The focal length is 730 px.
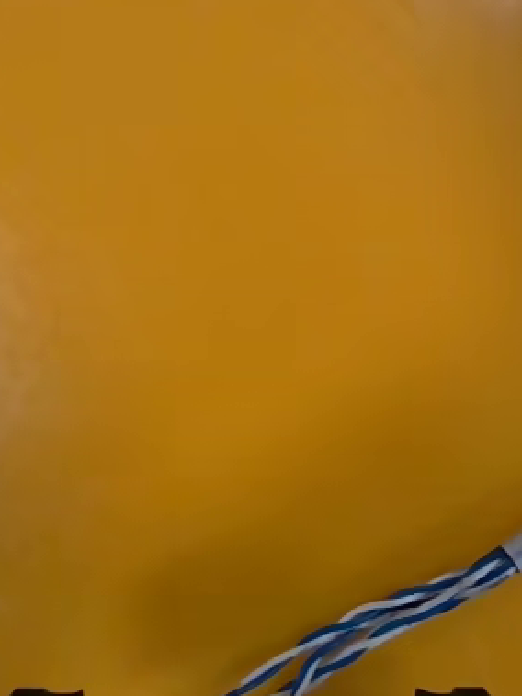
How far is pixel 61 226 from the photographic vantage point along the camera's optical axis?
0.106 m

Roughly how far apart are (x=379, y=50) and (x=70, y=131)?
0.045 metres

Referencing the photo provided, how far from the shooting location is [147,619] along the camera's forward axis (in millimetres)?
118

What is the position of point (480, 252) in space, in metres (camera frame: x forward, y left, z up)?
(0.107, -0.032, 0.014)

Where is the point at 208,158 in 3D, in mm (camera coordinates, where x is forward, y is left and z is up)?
(105, 8, 27)

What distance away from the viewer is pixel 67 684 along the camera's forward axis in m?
0.121

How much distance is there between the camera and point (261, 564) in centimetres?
11.6

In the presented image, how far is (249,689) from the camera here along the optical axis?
0.119m

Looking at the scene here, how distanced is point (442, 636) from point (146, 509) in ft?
0.174

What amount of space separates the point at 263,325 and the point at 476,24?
52 millimetres

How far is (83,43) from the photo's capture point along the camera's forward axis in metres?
0.102

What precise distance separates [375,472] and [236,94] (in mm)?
60

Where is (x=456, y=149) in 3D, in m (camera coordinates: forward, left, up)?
(0.104, -0.028, 0.028)

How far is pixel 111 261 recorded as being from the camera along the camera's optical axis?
107 millimetres

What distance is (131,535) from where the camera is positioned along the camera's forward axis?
115mm

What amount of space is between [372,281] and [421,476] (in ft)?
0.103

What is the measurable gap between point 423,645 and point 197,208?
80mm

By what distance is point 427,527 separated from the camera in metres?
0.114
